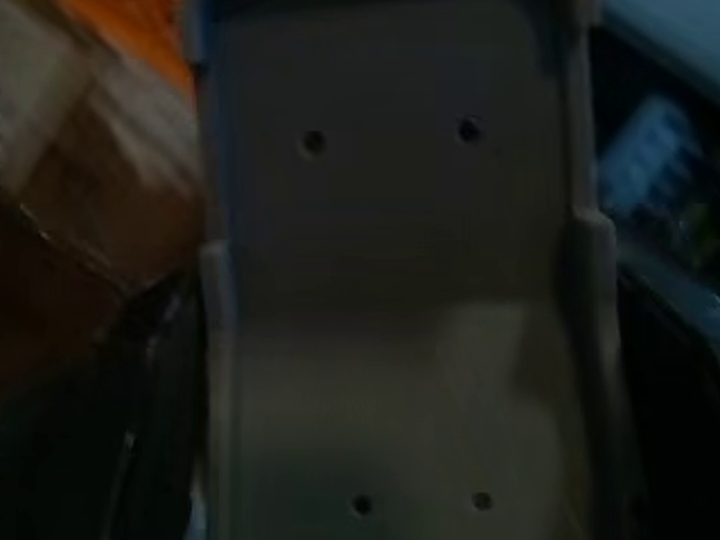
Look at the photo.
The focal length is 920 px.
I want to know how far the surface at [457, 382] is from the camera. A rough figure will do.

4 in.

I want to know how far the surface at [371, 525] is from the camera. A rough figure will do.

4 in.

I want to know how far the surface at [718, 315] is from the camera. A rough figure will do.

4 in.

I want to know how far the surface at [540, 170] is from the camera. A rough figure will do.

4 in.

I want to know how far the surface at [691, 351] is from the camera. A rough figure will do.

3 in.

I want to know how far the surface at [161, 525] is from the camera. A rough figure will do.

3 in.

